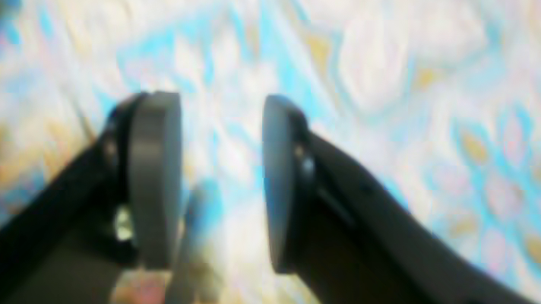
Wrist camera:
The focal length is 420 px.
depth to point (371, 250)	6.8 cm
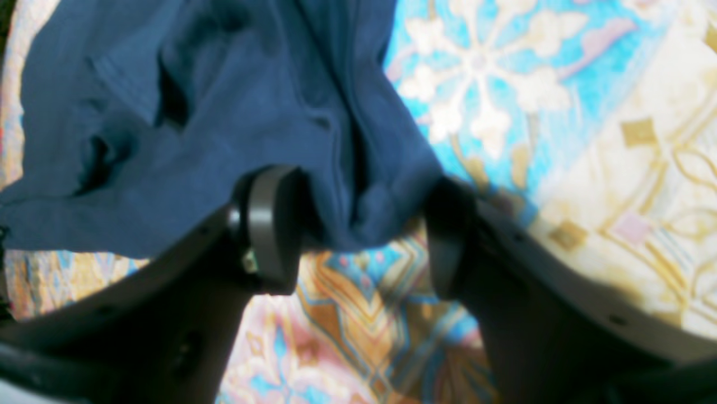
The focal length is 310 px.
depth to the t-shirt near (223, 112)	15.6 cm
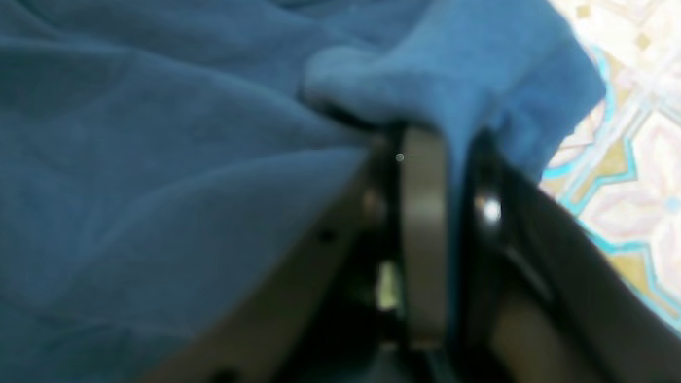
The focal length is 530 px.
depth to point (541, 268)	7.4 cm
